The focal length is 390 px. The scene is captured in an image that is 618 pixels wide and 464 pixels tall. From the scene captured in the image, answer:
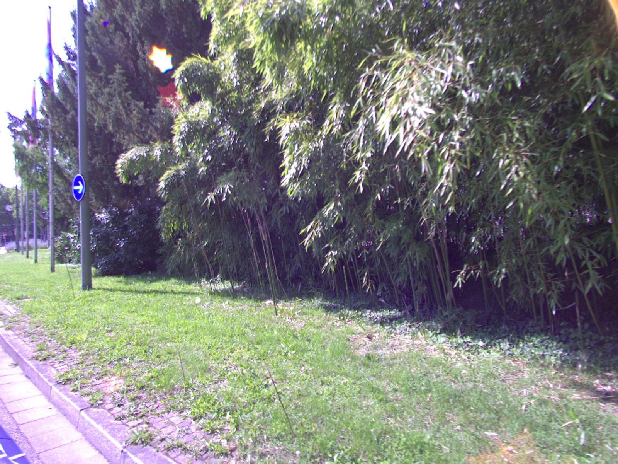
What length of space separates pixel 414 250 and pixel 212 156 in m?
4.18

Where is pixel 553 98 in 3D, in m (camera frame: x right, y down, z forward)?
(2.03, -1.08, 3.29)

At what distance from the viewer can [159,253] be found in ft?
41.6

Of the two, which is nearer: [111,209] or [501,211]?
[501,211]

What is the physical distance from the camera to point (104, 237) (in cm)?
1162

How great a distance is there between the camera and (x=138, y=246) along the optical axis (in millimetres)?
11818

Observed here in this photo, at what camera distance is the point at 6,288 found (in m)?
9.88

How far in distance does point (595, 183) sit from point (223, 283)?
23.6 feet

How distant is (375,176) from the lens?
197 inches

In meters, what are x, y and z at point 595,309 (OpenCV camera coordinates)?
(3.61, 0.95, 5.05)

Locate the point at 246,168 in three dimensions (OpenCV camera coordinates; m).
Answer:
(-1.14, -1.13, 6.96)

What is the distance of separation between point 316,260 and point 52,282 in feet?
26.4

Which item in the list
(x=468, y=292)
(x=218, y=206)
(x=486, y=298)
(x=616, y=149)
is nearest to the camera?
(x=616, y=149)

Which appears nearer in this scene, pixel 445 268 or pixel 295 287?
pixel 445 268

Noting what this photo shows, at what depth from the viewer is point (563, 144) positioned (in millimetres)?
3068

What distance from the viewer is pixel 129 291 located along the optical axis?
851cm

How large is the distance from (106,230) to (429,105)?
1284cm

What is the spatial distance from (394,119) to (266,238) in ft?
16.1

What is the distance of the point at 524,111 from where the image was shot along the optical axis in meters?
2.93

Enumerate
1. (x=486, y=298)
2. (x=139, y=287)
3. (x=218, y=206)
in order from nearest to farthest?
1. (x=486, y=298)
2. (x=218, y=206)
3. (x=139, y=287)

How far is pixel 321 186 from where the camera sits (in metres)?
5.21

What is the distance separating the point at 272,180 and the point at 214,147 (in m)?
1.32
